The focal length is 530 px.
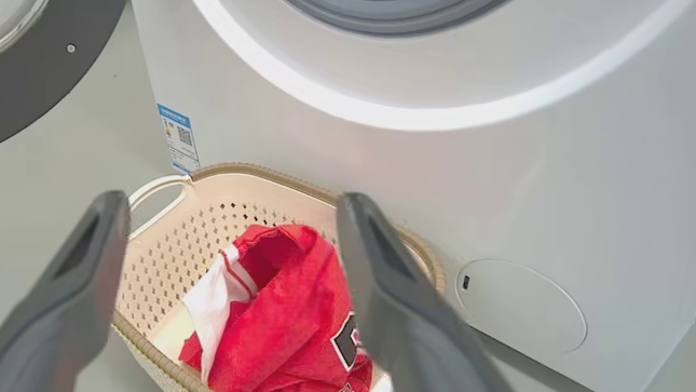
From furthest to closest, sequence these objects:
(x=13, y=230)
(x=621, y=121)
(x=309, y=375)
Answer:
(x=13, y=230) → (x=309, y=375) → (x=621, y=121)

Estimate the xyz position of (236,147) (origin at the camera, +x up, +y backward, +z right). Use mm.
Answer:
(56, -588, -126)

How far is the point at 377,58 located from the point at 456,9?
7.7cm

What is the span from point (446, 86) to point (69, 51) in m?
0.321

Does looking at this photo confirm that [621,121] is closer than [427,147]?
Yes

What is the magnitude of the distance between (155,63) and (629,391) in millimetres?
555

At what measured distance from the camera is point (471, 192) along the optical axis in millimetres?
463

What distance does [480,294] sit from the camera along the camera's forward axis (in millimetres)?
525

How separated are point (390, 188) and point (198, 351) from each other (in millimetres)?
237

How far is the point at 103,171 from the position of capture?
2.569ft

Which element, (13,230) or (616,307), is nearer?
(616,307)

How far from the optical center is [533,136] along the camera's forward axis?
0.409 meters

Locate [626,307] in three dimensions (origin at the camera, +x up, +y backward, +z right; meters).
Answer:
(-0.084, -0.455, 0.203)

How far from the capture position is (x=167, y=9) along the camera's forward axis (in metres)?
0.518

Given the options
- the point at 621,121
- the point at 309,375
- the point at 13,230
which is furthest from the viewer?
the point at 13,230

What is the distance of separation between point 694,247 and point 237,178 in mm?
362

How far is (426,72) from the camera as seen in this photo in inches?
17.34

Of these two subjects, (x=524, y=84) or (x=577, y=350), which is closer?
(x=524, y=84)

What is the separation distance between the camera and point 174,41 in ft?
1.779

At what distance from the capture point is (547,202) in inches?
17.12

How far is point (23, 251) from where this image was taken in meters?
0.641

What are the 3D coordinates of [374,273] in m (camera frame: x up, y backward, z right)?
(-0.013, -0.093, 0.004)

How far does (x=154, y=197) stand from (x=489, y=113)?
1.377 feet
